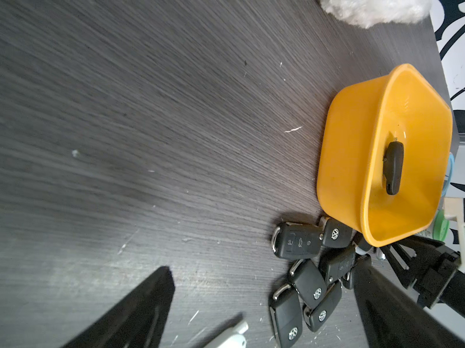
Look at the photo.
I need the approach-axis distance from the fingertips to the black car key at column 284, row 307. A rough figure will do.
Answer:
roughly 2 inches
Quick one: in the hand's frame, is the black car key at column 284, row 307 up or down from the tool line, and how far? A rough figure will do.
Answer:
down: 5 inches
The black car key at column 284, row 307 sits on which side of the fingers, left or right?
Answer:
right
